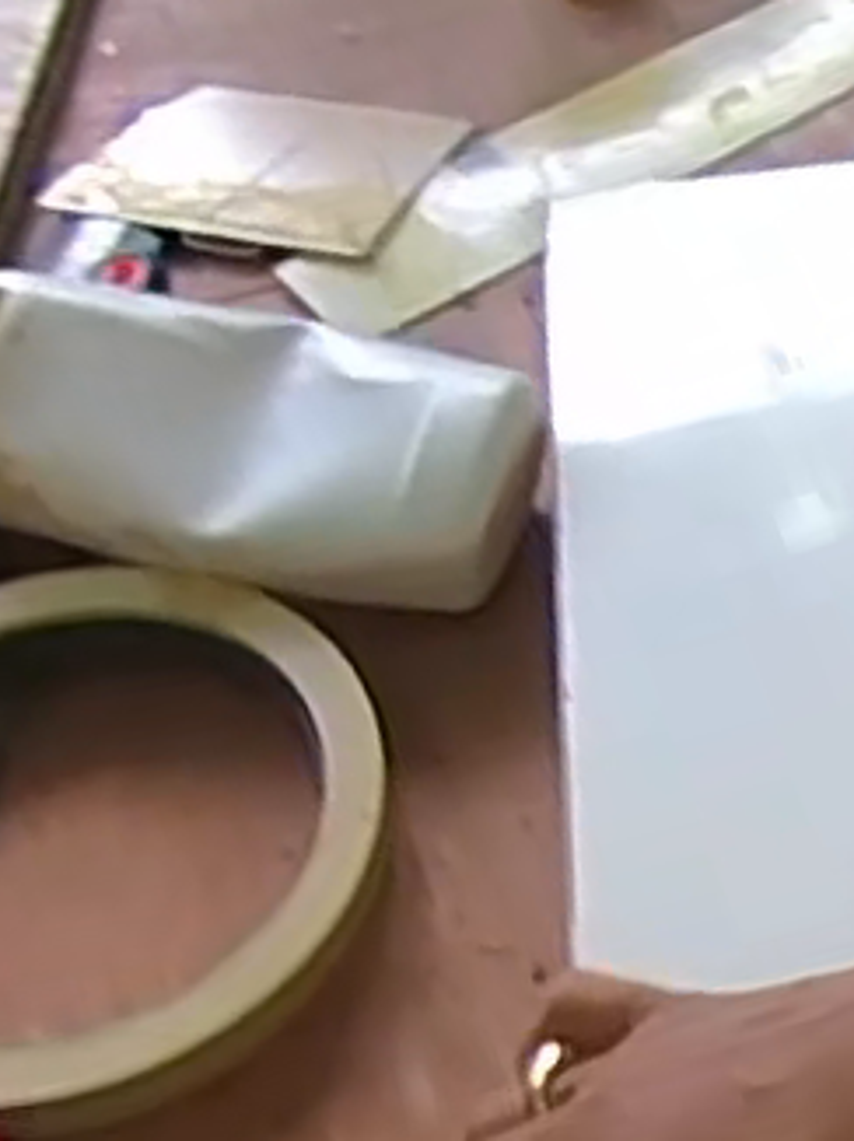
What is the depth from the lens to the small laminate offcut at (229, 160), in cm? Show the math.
Edges: (37, 201), (472, 128)
True span across the view ≈ 18.7 cm
Span in the image = sqrt((472 - 37)^2 + (201 - 128)^2) = 441 px
Focal length ≈ 2030 px
Distance = focal length * true span / span in the image = 2030 * 18.7 / 441 = 86.1 cm
